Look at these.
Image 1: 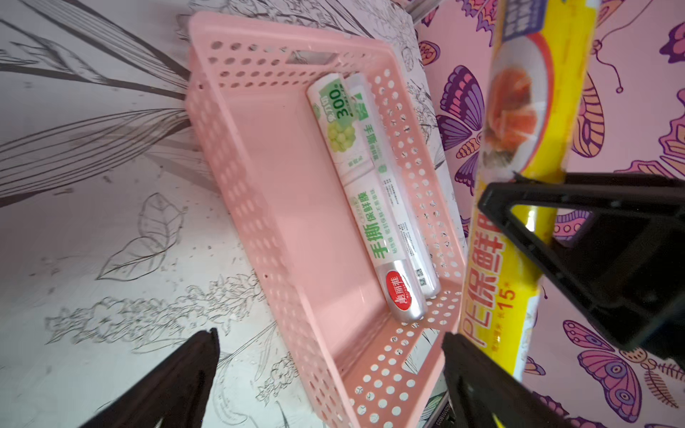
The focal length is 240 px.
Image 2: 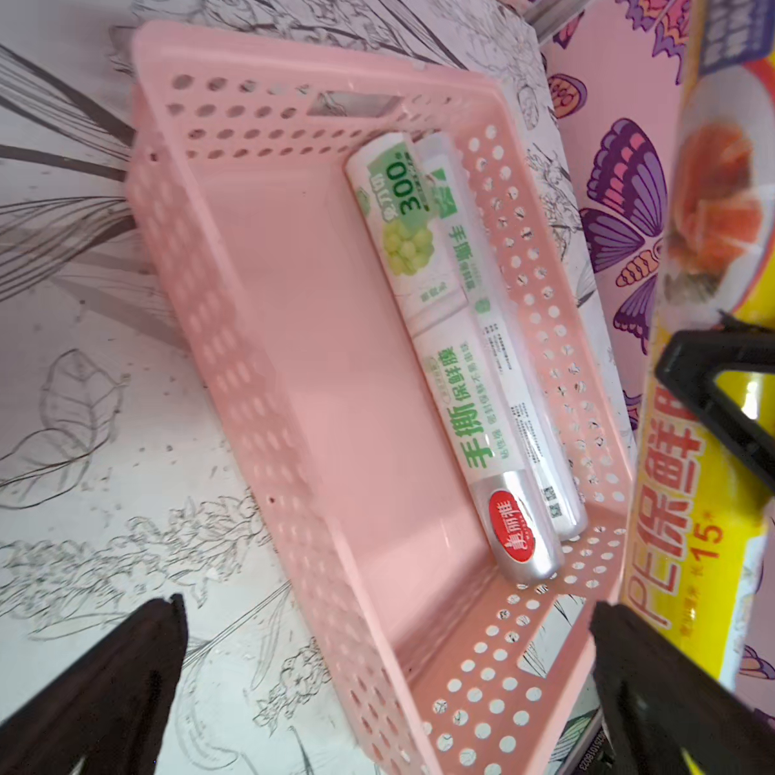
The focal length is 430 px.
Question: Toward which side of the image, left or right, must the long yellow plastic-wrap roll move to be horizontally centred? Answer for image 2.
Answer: left

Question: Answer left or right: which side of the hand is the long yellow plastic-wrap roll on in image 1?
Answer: right

